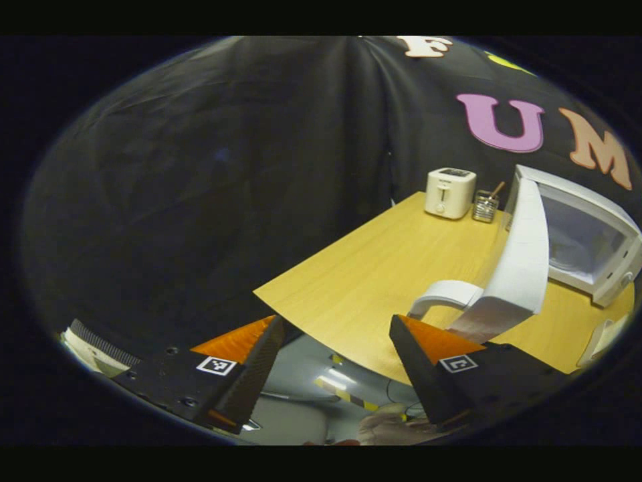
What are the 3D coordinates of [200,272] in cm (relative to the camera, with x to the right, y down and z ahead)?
(-31.0, 9.1, 48.3)

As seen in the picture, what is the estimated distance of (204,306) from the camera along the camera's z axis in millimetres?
520

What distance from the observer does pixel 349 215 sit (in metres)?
0.761

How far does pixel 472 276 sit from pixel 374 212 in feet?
1.883

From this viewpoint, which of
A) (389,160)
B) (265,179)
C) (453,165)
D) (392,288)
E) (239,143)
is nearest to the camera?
(392,288)

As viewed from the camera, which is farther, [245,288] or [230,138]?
[245,288]

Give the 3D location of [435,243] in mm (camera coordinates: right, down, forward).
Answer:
(274, 6, 463)

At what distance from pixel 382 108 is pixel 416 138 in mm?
182

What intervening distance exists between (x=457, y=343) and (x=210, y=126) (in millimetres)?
555

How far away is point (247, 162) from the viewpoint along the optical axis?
0.461 m

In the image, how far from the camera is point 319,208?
65.0cm

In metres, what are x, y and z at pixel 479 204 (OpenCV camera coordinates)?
(0.490, -0.133, 0.524)

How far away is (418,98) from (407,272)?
2.336ft

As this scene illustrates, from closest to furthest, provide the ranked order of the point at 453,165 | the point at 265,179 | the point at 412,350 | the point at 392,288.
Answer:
the point at 412,350
the point at 392,288
the point at 265,179
the point at 453,165

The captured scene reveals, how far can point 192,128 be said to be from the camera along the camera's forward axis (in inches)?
13.45

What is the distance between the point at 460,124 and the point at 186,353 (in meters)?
0.871

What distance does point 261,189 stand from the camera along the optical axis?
51.3cm

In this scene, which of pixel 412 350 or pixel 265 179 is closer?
pixel 412 350

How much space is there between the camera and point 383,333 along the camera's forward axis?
10.99 inches

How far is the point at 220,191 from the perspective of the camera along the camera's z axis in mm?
447

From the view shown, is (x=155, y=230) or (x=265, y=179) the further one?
(x=265, y=179)

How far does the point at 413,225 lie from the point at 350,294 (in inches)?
12.54

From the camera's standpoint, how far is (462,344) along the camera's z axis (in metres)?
0.083
